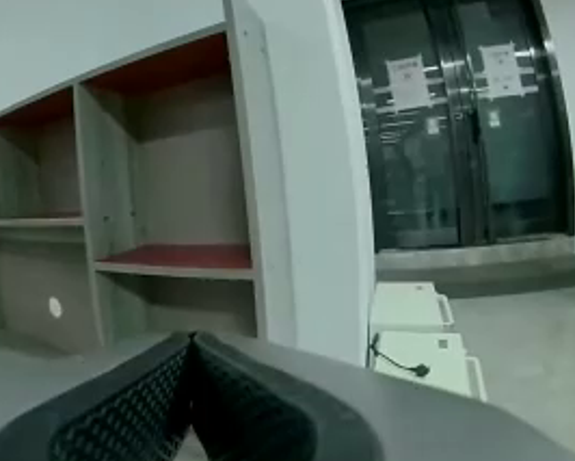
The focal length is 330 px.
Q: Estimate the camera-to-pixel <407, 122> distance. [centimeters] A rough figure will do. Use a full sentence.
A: From the viewpoint of this photo, pixel <407, 122> is 295 cm away.
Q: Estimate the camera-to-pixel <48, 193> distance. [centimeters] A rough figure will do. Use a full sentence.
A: From the viewpoint of this photo, pixel <48, 193> is 58 cm away.
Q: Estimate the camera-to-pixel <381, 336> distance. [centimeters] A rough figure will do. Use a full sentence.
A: From the viewpoint of this photo, pixel <381, 336> is 108 cm away.
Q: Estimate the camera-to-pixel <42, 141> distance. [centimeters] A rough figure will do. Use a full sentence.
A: From the viewpoint of this photo, pixel <42, 141> is 56 cm away.
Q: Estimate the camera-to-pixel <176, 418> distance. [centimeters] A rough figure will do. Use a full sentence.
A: From the viewpoint of this photo, pixel <176, 418> is 10 cm away.
